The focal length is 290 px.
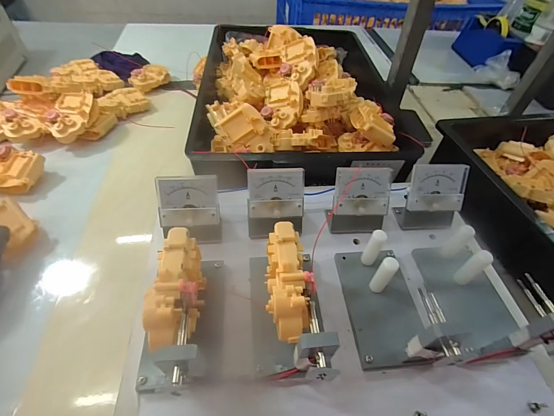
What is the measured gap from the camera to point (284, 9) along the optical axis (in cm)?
131.9

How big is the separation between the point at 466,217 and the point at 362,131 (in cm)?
22.4

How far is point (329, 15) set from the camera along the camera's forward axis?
1075mm

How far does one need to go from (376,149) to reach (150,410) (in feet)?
1.449

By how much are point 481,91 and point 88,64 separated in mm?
1015

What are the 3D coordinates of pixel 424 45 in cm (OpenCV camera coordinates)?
(53.9, -59.4, 107.5)

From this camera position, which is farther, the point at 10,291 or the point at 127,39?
the point at 127,39

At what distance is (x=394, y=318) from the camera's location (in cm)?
28.9

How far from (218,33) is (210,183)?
50.8 centimetres

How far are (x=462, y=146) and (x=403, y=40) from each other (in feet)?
0.720

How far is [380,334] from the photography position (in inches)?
11.06

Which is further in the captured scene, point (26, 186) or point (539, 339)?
point (26, 186)

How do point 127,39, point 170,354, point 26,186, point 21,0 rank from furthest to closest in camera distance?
point 21,0
point 127,39
point 26,186
point 170,354

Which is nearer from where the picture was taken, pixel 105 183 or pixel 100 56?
pixel 105 183

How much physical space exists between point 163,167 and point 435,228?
1.477 ft

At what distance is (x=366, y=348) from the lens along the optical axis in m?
0.275

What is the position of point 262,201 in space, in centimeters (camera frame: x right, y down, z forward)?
(-1.7, -0.7, 33.4)

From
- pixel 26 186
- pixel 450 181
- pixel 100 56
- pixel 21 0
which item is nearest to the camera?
pixel 450 181

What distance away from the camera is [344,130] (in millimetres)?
549

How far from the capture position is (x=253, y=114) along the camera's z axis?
0.427m

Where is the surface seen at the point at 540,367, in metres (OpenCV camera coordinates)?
(0.248, 0.150, 0.276)

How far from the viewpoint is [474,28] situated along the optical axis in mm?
906

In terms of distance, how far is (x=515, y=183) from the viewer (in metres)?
0.436
